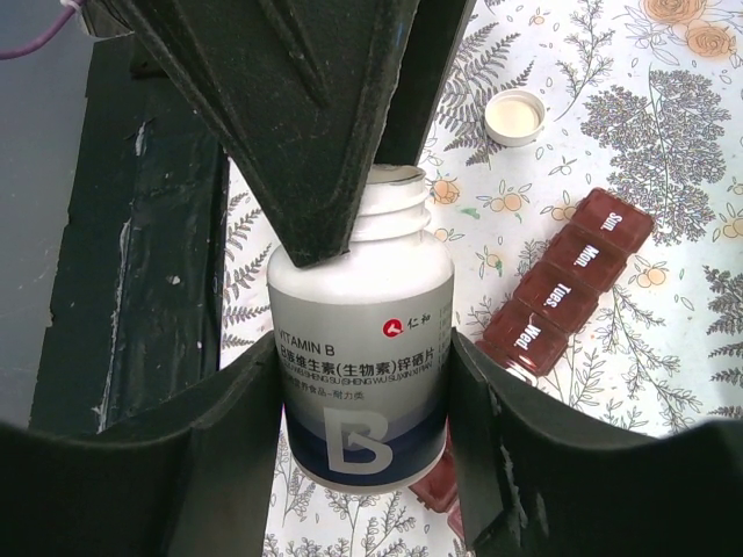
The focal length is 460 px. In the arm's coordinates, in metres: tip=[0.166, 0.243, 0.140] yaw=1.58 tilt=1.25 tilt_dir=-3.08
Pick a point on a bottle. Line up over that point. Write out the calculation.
Bottle: pixel (362, 319)
Where the gripper would land: (367, 342)
Gap right in the image ≈ 0.006 m
Gap up in the image ≈ -0.006 m, after correcting for the viewing angle (in raw pixels, the point is above the landing spot)
Image right, in the arm's axes = (cos(yaw), sin(yaw)) = (cos(1.58), sin(1.58)) = (-0.009, 1.000)
Image up, in the arm's axes = (-sin(yaw), cos(yaw)) = (-1.000, -0.009)
Move = gap right × image right + gap up × image up = 0.006 × (-0.009, 1.000) + (-0.006) × (-1.000, -0.009) = (0.006, 0.006) m
New position = tip + move = (0.166, 0.243) + (0.006, 0.006) = (0.172, 0.249) m
Length of the move = √(0.006² + 0.006²) = 0.008 m
Lined up to begin with (within 0.02 m)? 0.008 < 0.02, so yes
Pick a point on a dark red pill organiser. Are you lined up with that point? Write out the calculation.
Dark red pill organiser: pixel (584, 260)
Where the gripper would land: (367, 342)
Gap right in the image ≈ 0.105 m
Gap up in the image ≈ 0.068 m
Image right, in the arm's axes = (cos(yaw), sin(yaw)) = (cos(1.58), sin(1.58)) = (-0.009, 1.000)
Image up, in the arm's axes = (-sin(yaw), cos(yaw)) = (-1.000, -0.009)
Move = gap right × image right + gap up × image up = 0.105 × (-0.009, 1.000) + 0.068 × (-1.000, -0.009) = (-0.069, 0.104) m
New position = tip + move = (0.166, 0.243) + (-0.069, 0.104) = (0.097, 0.347) m
Length of the move = √((-0.069)² + 0.104²) = 0.125 m
Lined up (within 0.02 m)? 0.125 ≥ 0.02, so no
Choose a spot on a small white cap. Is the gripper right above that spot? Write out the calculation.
Small white cap: pixel (514, 113)
Where the gripper would land: (367, 342)
Gap right in the image ≈ 0.082 m
Gap up in the image ≈ 0.189 m
Image right, in the arm's axes = (cos(yaw), sin(yaw)) = (cos(1.58), sin(1.58)) = (-0.009, 1.000)
Image up, in the arm's axes = (-sin(yaw), cos(yaw)) = (-1.000, -0.009)
Move = gap right × image right + gap up × image up = 0.082 × (-0.009, 1.000) + 0.189 × (-1.000, -0.009) = (-0.190, 0.080) m
New position = tip + move = (0.166, 0.243) + (-0.190, 0.080) = (-0.024, 0.323) m
Length of the move = √((-0.190)² + 0.080²) = 0.206 m
Lined up (within 0.02 m)? 0.206 ≥ 0.02, so no
